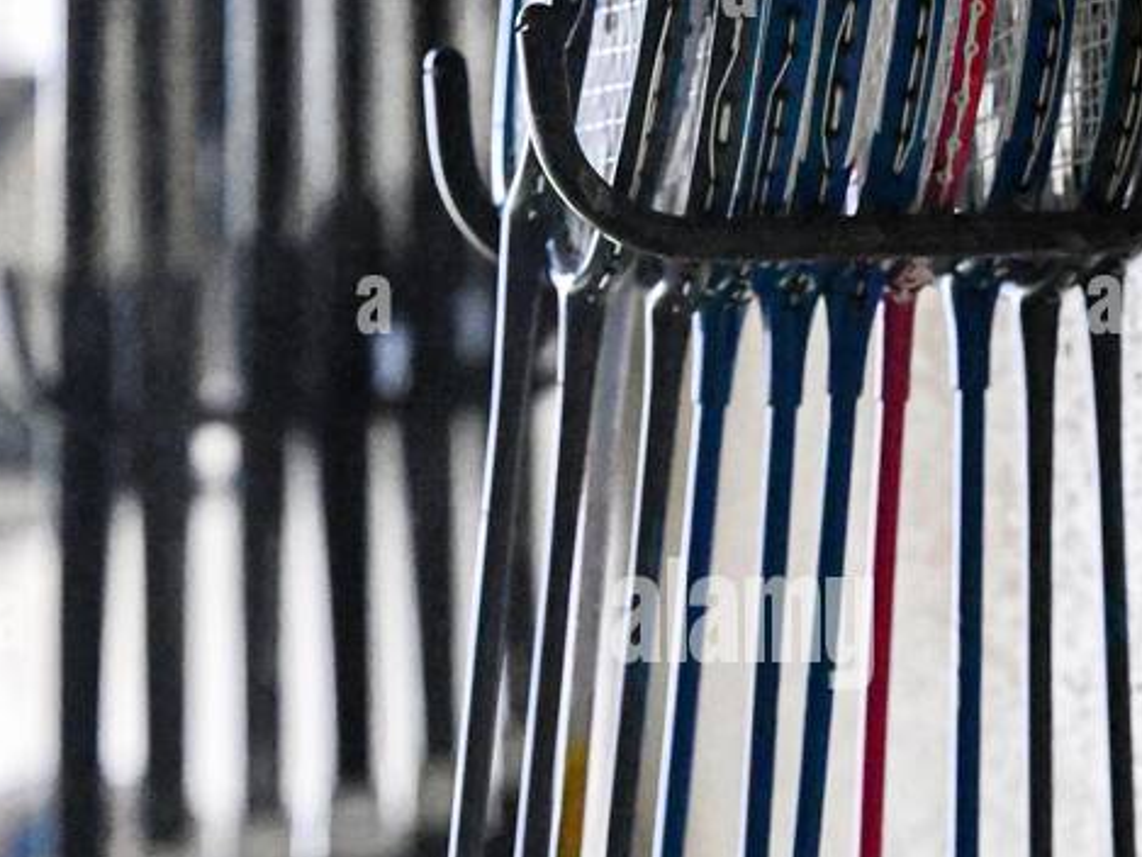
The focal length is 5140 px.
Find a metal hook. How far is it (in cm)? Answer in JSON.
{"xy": [787, 225], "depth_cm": 130.7}
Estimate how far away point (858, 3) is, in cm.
130.0
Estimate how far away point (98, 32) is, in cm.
186.2
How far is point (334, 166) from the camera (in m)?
1.87
